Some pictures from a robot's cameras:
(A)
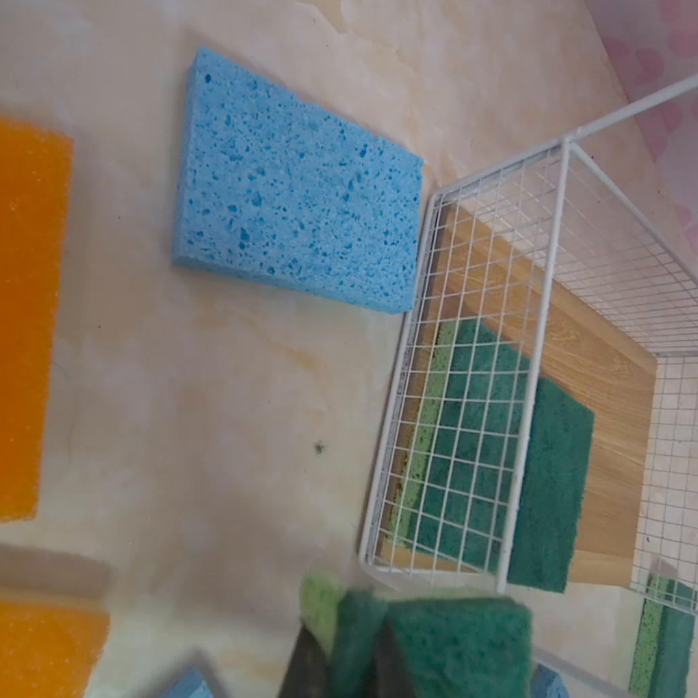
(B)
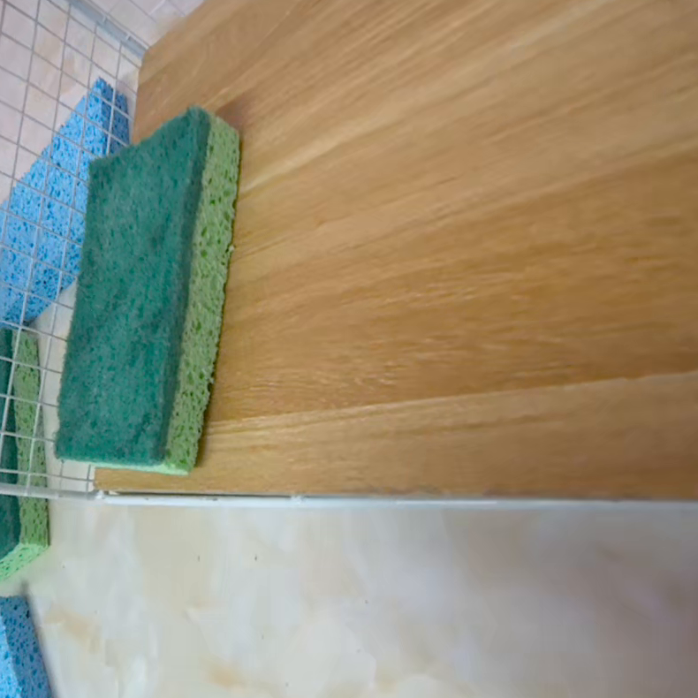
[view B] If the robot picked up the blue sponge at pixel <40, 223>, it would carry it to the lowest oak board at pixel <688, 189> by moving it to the right in the frame.
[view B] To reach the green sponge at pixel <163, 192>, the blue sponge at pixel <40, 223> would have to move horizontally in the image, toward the right.
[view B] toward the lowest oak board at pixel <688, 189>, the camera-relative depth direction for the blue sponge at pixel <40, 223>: closer
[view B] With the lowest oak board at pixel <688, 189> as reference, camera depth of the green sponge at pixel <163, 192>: farther.
